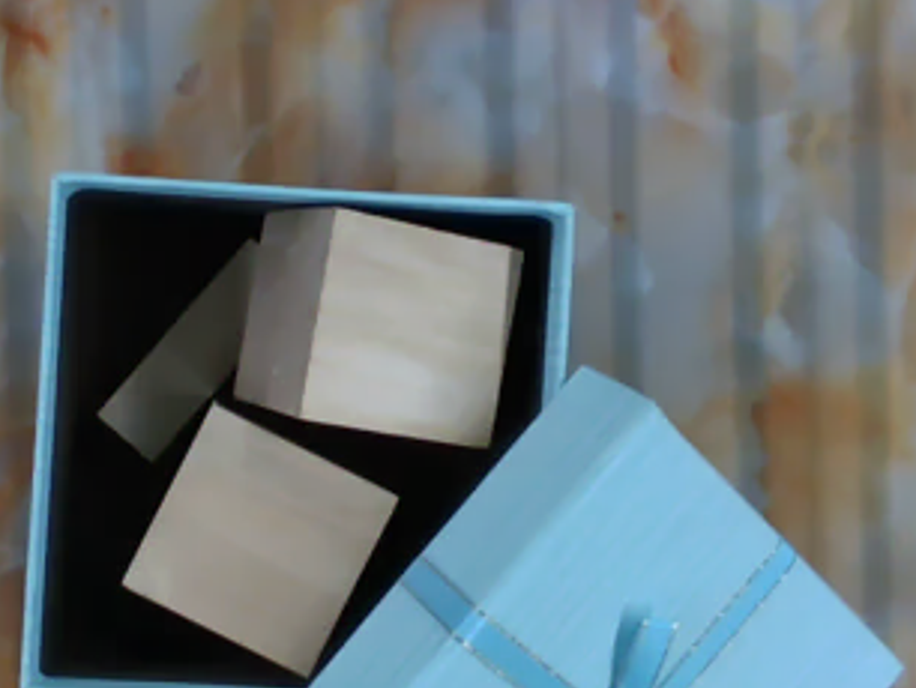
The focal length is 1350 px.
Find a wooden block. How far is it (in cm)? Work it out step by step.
Location: (249, 557)
Opposite edges: (169, 495), (351, 586)
Apparent size = sqrt((351 - 169)**2 + (586 - 495)**2) = 203 px
Physical size ~ 5.8 cm
Depth = focal length * physical size / apparent size = 1350 * 5.8 / 203 = 38.6 cm
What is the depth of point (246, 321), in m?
0.426
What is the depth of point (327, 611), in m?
0.388
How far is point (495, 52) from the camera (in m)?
0.442
